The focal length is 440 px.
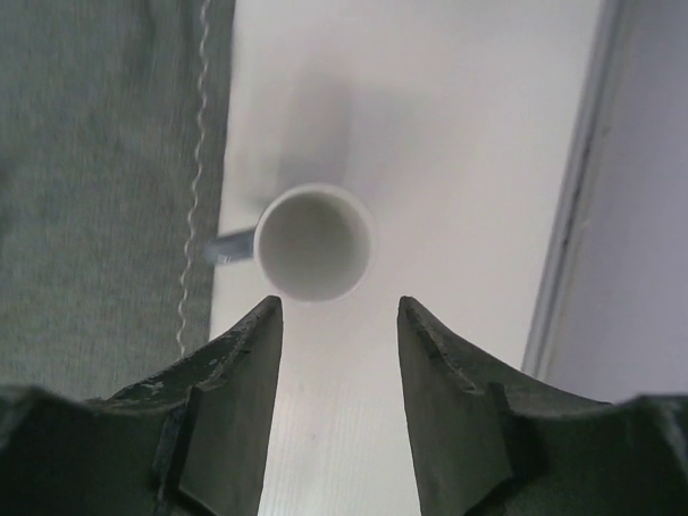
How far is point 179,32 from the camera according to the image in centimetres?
29.1

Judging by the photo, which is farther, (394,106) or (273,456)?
(273,456)

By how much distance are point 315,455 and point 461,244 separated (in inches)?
8.38

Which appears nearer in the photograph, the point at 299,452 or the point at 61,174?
the point at 61,174

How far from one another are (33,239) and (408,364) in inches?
11.51

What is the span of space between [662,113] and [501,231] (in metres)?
0.152

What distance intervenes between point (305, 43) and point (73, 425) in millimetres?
316

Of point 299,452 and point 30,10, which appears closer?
point 30,10

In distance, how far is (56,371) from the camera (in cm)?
31.9

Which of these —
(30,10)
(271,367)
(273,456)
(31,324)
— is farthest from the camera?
(273,456)

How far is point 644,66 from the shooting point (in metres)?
0.359

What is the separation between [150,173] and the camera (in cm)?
30.5

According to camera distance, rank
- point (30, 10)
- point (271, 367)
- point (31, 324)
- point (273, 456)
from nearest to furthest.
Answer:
point (271, 367) < point (30, 10) < point (31, 324) < point (273, 456)

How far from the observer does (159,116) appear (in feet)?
0.979

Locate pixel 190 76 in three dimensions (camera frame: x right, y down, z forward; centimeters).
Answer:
(-10.4, -12.3, 29.7)

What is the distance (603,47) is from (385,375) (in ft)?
1.049

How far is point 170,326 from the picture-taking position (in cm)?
32.8

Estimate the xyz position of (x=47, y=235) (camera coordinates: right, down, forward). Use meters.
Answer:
(-0.203, -0.015, 0.300)

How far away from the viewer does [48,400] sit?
3.5 cm

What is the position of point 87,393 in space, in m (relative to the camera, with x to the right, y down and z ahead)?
(-0.190, 0.100, 0.326)

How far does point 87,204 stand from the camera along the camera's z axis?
301mm

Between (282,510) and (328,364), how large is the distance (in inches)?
5.37

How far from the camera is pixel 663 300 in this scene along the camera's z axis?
0.332 meters
